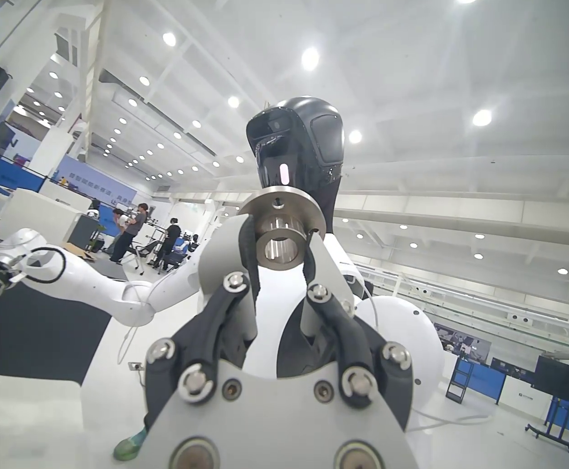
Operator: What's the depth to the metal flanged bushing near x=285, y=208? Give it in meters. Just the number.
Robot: 0.13
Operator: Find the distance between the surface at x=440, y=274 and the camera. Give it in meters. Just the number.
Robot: 7.47
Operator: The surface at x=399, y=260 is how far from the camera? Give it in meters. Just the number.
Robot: 8.05
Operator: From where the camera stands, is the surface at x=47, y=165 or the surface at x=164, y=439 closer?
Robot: surface at x=164, y=439
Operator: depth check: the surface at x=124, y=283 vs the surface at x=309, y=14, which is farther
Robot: surface at x=309, y=14
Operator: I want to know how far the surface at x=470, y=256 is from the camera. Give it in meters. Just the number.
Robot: 6.98
